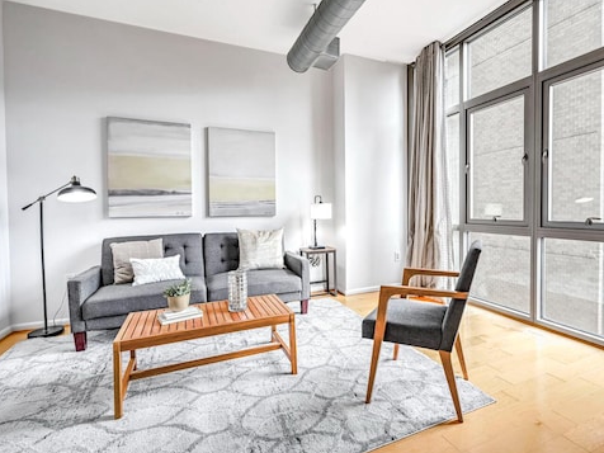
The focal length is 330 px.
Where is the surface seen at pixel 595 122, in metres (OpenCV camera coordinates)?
(2.33, -0.82, 2.35)

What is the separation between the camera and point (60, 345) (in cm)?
298

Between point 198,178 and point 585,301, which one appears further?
point 198,178

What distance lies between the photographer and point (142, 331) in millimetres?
2016

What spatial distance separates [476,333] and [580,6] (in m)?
2.84

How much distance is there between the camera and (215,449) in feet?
5.28

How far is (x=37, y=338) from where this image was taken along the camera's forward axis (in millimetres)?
3175

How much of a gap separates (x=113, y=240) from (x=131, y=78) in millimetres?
1688

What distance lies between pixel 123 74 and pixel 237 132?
123 cm

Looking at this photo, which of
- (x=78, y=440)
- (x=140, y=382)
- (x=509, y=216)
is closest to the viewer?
(x=78, y=440)

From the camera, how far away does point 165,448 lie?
1.65 meters

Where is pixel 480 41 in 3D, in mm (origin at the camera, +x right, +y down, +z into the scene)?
(1959, -2028, 3367)

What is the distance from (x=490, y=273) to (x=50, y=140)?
461 cm

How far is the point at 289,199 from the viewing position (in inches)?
164

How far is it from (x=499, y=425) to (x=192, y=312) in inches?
72.9

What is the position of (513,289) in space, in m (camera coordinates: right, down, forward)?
(2.13, 0.63, 3.13)

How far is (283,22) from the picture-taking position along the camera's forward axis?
337cm

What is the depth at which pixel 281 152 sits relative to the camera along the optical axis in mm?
4113

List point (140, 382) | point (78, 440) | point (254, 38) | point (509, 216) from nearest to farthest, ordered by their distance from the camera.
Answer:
1. point (78, 440)
2. point (140, 382)
3. point (509, 216)
4. point (254, 38)

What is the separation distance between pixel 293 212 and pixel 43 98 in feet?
8.74

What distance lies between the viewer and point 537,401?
1.77 meters

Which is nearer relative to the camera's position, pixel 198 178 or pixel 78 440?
pixel 78 440

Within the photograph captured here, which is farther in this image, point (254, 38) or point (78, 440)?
point (254, 38)
